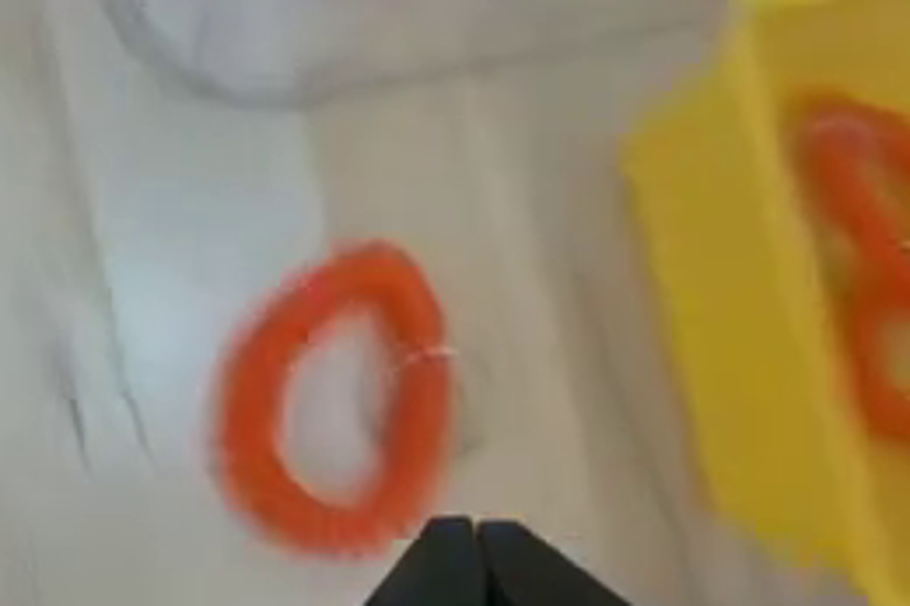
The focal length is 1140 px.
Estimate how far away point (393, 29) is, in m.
0.229
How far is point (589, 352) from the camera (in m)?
0.241
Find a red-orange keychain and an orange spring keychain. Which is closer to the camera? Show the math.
Red-orange keychain: at (866, 148), depth ≈ 25.3 cm
Orange spring keychain: at (369, 281), depth ≈ 21.7 cm
Comparison: 21.7 < 25.3
Answer: orange spring keychain
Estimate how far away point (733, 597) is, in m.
0.249
